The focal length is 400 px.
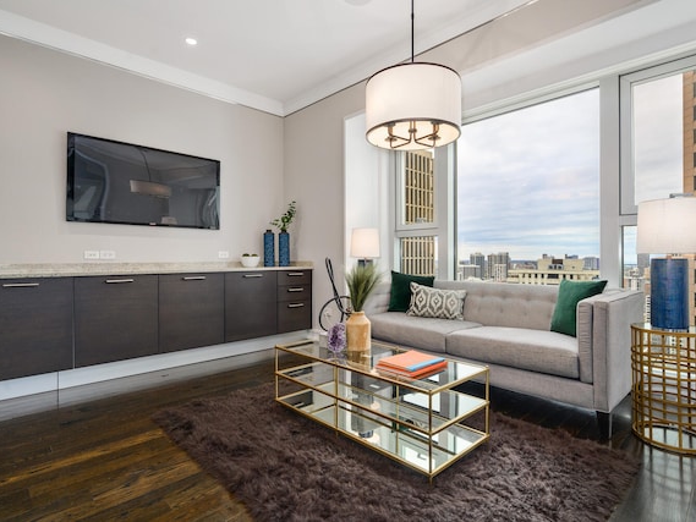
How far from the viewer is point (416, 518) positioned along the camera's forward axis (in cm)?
147

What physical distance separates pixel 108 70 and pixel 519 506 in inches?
167

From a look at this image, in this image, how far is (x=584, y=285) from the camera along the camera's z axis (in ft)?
8.88

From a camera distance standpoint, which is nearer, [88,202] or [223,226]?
[88,202]

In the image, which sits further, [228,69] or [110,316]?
[228,69]

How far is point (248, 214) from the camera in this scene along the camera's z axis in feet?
14.6

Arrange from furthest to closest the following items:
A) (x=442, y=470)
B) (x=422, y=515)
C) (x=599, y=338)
(x=599, y=338) > (x=442, y=470) > (x=422, y=515)

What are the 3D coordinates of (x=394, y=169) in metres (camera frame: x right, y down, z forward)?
(0.52, -1.04, 4.50)

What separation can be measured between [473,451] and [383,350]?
0.74 meters

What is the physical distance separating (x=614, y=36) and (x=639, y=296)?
1.75 meters

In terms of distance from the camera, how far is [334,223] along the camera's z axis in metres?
4.20

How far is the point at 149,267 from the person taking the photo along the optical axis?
366 centimetres

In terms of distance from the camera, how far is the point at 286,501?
1.57m

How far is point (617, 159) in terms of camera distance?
297 cm

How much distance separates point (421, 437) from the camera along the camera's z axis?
6.60ft

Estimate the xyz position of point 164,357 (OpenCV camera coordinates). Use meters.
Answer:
(-1.66, 0.87, 3.57)

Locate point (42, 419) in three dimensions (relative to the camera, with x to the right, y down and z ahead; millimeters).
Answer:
(-1882, 978, 2430)

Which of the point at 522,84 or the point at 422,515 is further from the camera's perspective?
the point at 522,84

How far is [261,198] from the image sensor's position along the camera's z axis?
4.56 meters

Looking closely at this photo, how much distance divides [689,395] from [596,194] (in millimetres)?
1595

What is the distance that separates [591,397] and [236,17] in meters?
3.54

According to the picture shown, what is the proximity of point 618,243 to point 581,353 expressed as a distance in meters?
1.16

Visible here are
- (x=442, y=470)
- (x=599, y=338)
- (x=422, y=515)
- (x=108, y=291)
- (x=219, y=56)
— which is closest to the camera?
(x=422, y=515)
